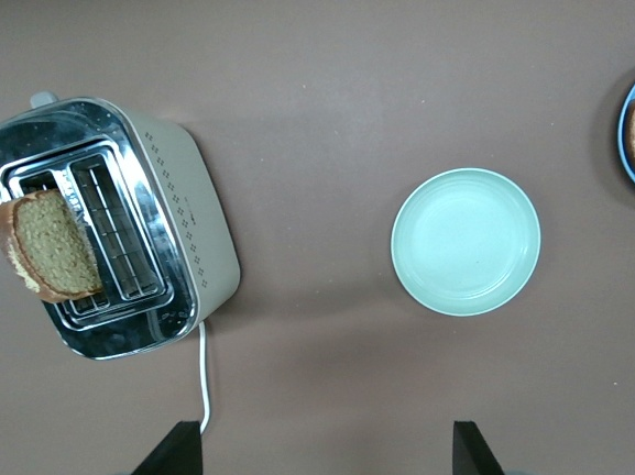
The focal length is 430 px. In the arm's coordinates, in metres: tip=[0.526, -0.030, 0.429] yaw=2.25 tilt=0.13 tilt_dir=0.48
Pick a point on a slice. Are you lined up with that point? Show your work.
Slice: at (47, 250)
Spot straight below the gripper: (356, 245)
Gap right in the picture ~ -0.279 m
Gap up in the picture ~ 0.034 m
Picture right, in the arm's axes = (cos(yaw), sin(yaw)) = (cos(2.25), sin(2.25)) = (-0.628, 0.778)
Picture up, in the arm's axes = (-sin(yaw), cos(yaw)) = (-0.778, -0.628)
Move = gap right * picture right + gap up * picture up = -0.279 * (-0.628, 0.778) + 0.034 * (-0.778, -0.628) = (0.149, -0.238) m
Goal = tip + move = (0.526, -0.030) + (0.149, -0.238) = (0.675, -0.268) m
Distance to move = sqrt(0.149**2 + (-0.238)**2) = 0.281 m
Lined up (within 0.02 m)? 0.281 >= 0.02, so no
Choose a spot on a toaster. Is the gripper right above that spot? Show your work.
Toaster: at (128, 170)
Spot straight below the gripper: (356, 245)
Gap right in the picture ~ -0.208 m
Gap up in the picture ~ 0.104 m
Picture right, in the arm's axes = (cos(yaw), sin(yaw)) = (cos(2.25), sin(2.25)) = (-0.628, 0.778)
Picture up, in the arm's axes = (-sin(yaw), cos(yaw)) = (-0.778, -0.628)
Move = gap right * picture right + gap up * picture up = -0.208 * (-0.628, 0.778) + 0.104 * (-0.778, -0.628) = (0.050, -0.227) m
Goal = tip + move = (0.526, -0.030) + (0.050, -0.227) = (0.576, -0.257) m
Distance to move = sqrt(0.050**2 + (-0.227)**2) = 0.232 m
Lined up (within 0.02 m)? 0.232 >= 0.02, so no
